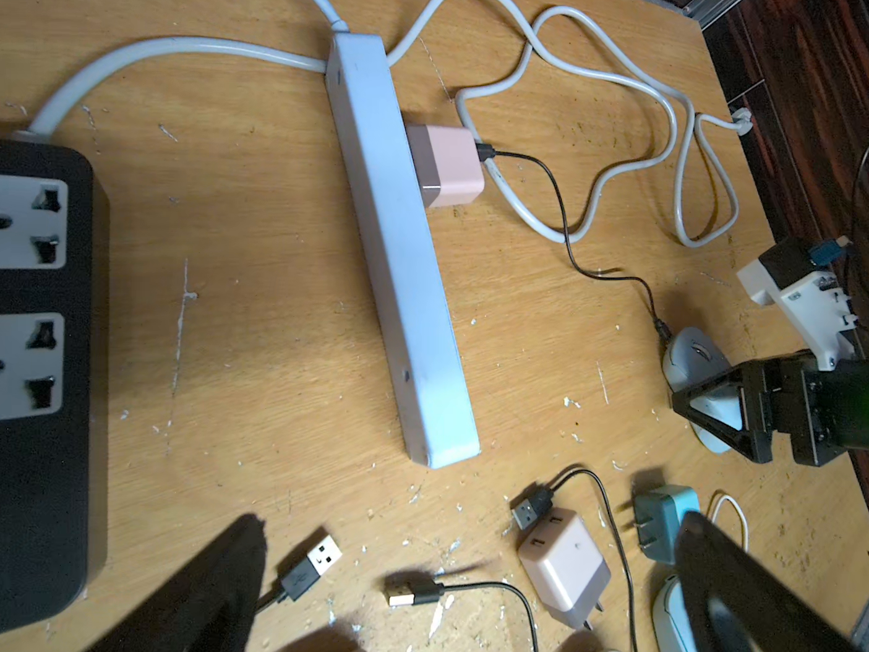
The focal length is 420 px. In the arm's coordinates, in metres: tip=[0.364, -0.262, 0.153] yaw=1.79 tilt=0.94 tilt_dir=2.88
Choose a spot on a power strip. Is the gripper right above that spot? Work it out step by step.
Power strip: at (432, 398)
Going straight down, the gripper lands at: (313, 487)
Gap right in the picture ≈ 0.041 m
Gap up in the picture ≈ 0.039 m
Picture right, in the arm's axes = (cos(yaw), sin(yaw)) = (cos(1.79), sin(1.79)) = (-0.217, 0.976)
Picture up, in the arm's axes = (-sin(yaw), cos(yaw)) = (-0.976, -0.217)
Move = gap right × picture right + gap up × picture up = 0.041 × (-0.217, 0.976) + 0.039 × (-0.976, -0.217) = (-0.047, 0.032) m
New position = tip + move = (0.364, -0.262) + (-0.047, 0.032) = (0.317, -0.230) m
Distance to move = √((-0.047)² + 0.032²) = 0.057 m
Lined up (within 0.02 m)? 0.057 ≥ 0.02, so no
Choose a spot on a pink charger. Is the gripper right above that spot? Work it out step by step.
Pink charger: at (444, 153)
Going straight down, the gripper lands at: (313, 487)
Gap right in the picture ≈ 0.044 m
Gap up in the picture ≈ 0.170 m
Picture right, in the arm's axes = (cos(yaw), sin(yaw)) = (cos(1.79), sin(1.79)) = (-0.217, 0.976)
Picture up, in the arm's axes = (-sin(yaw), cos(yaw)) = (-0.976, -0.217)
Move = gap right × picture right + gap up × picture up = 0.044 × (-0.217, 0.976) + 0.170 × (-0.976, -0.217) = (-0.175, 0.006) m
New position = tip + move = (0.364, -0.262) + (-0.175, 0.006) = (0.189, -0.256) m
Distance to move = √((-0.175)² + 0.006²) = 0.175 m
Lined up (within 0.02 m)? 0.175 ≥ 0.02, so no
